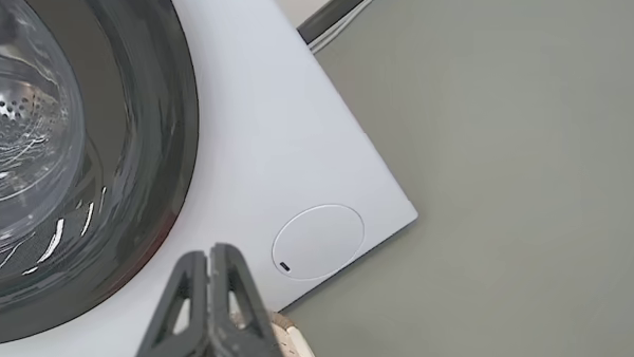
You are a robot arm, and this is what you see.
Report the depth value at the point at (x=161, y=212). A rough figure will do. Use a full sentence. The camera is separated from the point at (x=161, y=212) by 48 cm.
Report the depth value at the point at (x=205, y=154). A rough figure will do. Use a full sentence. The camera is separated from the point at (x=205, y=154) by 48 cm.
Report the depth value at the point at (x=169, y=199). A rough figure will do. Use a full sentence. The camera is separated from the point at (x=169, y=199) by 48 cm.
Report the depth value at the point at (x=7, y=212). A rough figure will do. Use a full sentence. The camera is separated from the point at (x=7, y=212) by 46 cm.
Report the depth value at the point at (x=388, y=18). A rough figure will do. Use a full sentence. The camera is separated from the point at (x=388, y=18) by 94 cm.
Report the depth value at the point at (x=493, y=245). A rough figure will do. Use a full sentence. The camera is separated from the point at (x=493, y=245) by 60 cm.
